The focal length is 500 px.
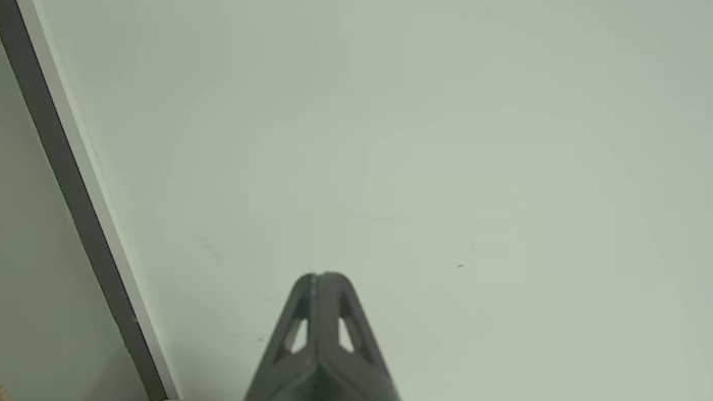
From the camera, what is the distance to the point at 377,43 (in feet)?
2.049

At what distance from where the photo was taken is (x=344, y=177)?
681 millimetres

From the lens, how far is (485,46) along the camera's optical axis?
2.053 ft

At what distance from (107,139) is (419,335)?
20.45 inches

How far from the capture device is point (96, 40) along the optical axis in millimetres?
610

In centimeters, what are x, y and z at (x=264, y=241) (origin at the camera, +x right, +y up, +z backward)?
(-13.5, -6.0, -71.6)

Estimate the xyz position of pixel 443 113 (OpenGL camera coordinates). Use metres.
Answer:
(0.106, 0.106, -0.653)

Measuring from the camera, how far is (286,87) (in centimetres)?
63.9

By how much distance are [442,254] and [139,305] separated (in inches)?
18.84

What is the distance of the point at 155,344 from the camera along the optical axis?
0.783m

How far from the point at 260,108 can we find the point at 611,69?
1.380ft

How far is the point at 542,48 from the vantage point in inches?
24.55

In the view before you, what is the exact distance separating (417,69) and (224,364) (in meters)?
0.549

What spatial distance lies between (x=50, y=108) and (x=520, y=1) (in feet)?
1.957

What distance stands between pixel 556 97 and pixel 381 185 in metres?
0.235

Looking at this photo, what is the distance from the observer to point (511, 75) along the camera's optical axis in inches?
25.01

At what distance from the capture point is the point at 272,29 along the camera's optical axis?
61.5 centimetres

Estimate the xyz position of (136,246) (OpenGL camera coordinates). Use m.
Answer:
(-0.328, -0.068, -0.715)
